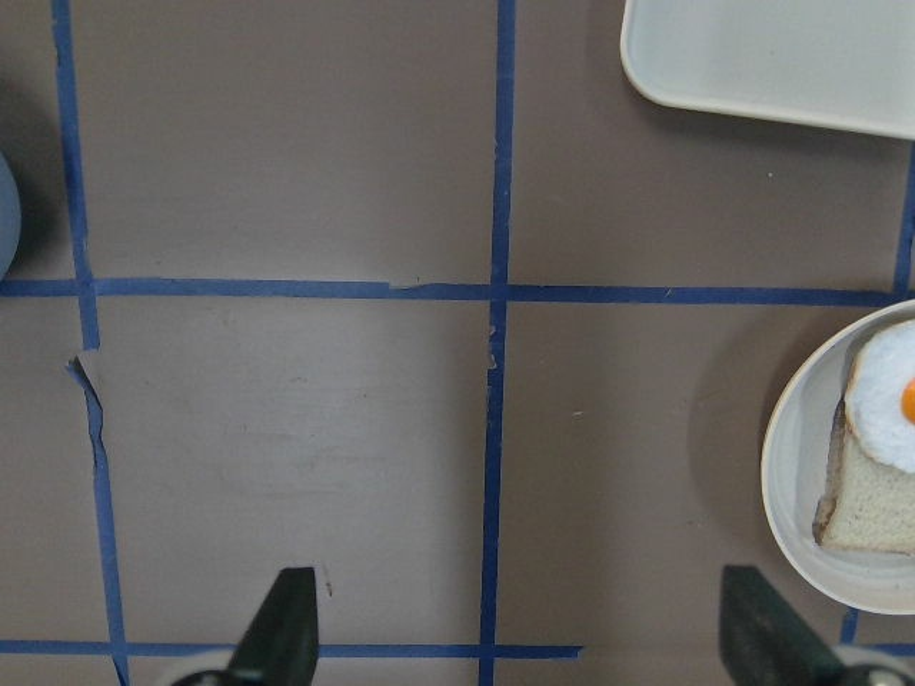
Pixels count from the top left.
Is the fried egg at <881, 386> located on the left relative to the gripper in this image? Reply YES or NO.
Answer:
NO.
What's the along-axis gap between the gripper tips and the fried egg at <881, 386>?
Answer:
22.3 centimeters.
